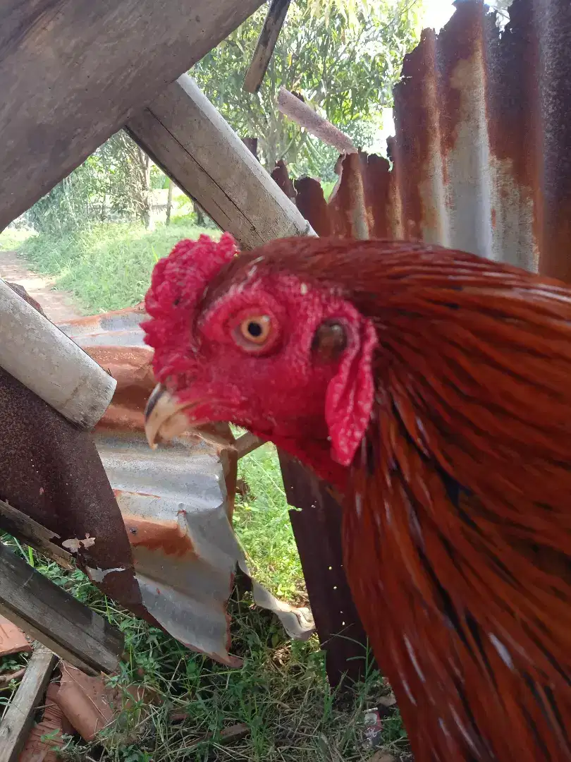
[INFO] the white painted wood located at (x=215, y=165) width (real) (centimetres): 7.4
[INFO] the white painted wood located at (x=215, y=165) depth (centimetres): 58.7
